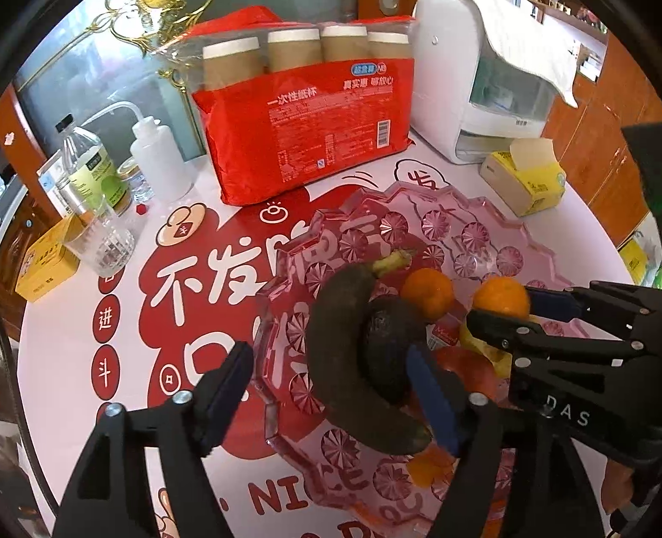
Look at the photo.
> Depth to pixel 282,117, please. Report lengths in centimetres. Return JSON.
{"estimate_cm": 22.4}
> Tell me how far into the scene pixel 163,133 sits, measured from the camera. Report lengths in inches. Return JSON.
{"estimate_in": 9.7}
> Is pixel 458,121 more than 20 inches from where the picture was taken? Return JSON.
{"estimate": false}
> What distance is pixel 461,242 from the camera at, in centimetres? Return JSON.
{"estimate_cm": 22.8}
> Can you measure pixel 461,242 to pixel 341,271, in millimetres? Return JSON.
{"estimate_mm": 133}
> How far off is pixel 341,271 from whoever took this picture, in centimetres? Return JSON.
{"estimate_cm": 17.5}
